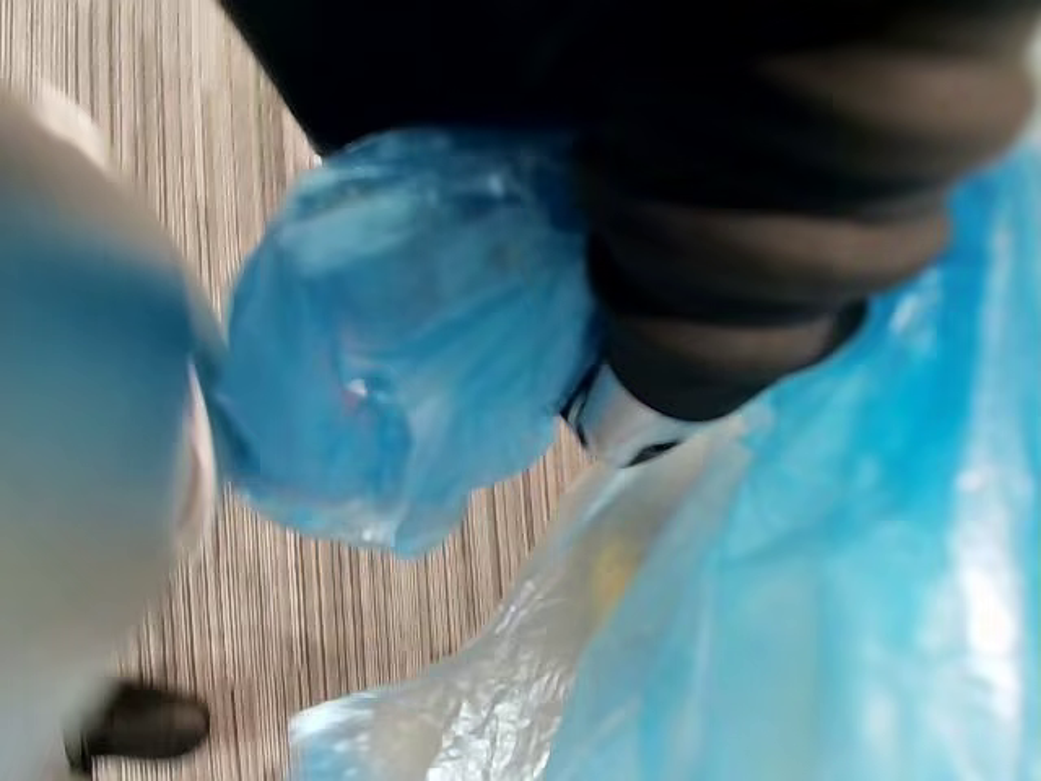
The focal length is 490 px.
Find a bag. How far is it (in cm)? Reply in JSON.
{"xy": [410, 337], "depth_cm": 7.5}
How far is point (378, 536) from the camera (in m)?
0.09
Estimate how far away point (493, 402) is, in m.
0.08
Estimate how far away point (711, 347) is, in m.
0.07
